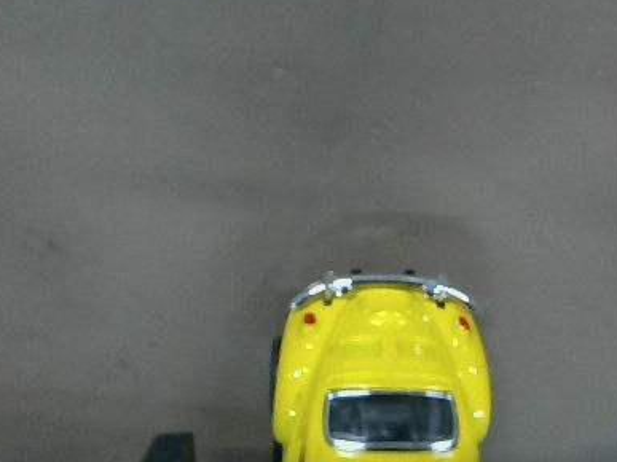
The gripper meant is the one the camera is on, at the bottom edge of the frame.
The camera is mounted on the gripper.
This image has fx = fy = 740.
sideways offset the yellow beetle car vs gripper
0.6 cm left
I want to point straight at the yellow beetle car. In my camera view, up or down?
Options: down | up
up
